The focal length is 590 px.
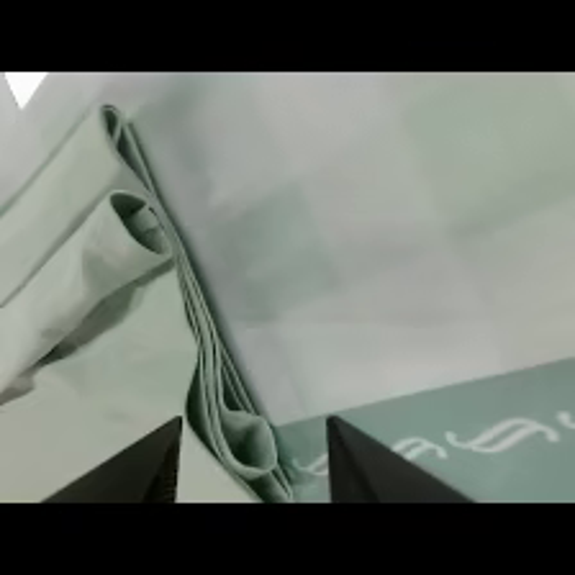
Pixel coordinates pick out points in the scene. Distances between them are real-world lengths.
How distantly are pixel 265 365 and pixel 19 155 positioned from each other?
0.573 ft

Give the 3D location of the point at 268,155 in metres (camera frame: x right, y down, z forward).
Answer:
(0.007, -0.059, 0.212)

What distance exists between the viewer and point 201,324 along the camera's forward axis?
257 mm

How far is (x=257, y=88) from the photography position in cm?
20.5

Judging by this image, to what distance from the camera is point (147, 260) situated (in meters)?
0.25

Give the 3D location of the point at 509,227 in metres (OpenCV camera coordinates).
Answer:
(0.074, -0.026, 0.169)

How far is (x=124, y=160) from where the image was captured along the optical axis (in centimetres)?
25.6

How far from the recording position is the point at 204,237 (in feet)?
0.81

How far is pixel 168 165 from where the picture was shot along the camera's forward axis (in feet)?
0.80

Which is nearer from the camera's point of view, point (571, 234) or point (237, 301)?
point (571, 234)

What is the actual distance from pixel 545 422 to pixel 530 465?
0.058ft

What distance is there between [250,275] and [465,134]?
0.10 metres

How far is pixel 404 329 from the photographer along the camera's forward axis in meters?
0.20

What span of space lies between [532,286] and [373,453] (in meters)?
0.07

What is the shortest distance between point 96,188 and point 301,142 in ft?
0.36

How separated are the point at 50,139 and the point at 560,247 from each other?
9.11 inches

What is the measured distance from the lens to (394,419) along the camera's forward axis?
0.22 meters

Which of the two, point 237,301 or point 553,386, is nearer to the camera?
point 553,386

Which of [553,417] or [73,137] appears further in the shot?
[73,137]

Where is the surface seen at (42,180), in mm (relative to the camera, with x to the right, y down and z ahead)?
(-102, -68, 290)

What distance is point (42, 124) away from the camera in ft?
0.94
